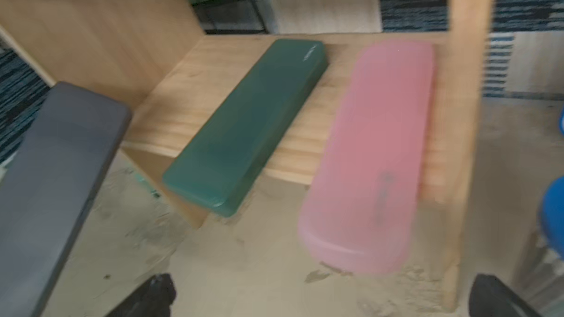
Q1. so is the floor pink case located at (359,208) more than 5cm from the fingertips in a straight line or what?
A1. yep

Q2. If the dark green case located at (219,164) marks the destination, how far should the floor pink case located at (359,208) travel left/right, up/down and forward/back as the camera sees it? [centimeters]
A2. left: 11.3cm, up: 2.0cm, forward: 5.9cm

